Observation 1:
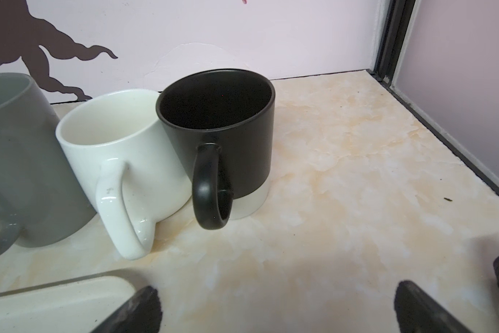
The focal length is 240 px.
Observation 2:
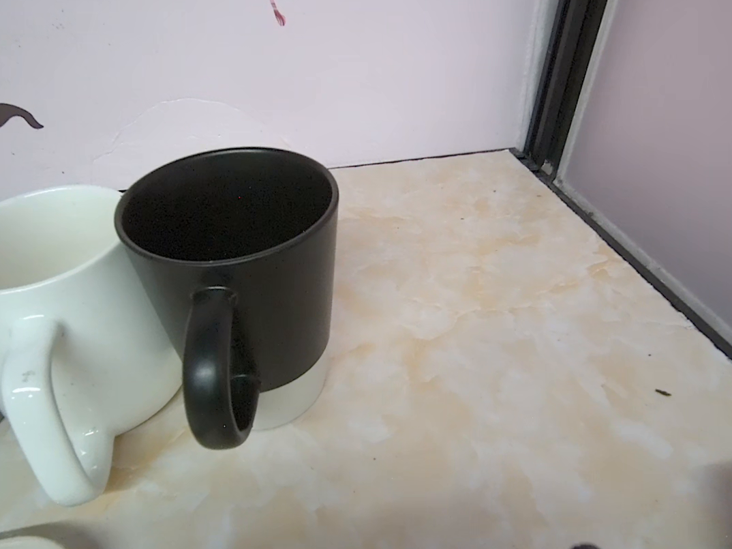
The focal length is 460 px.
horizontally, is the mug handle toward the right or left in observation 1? left
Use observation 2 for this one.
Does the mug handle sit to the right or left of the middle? left
